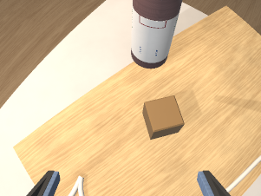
As for the point at x=252, y=68 and the bottle at x=155, y=10, the farther away is the point at x=252, y=68.
As for the cube at x=162, y=117 and the point at x=90, y=70, the farther away is the point at x=90, y=70.
As for the point at x=236, y=95 and the point at x=210, y=23, the farther away is the point at x=210, y=23.
Measured in 3D, the distance from the cube at x=162, y=117 to the point at x=120, y=39 is 6.0 inches.
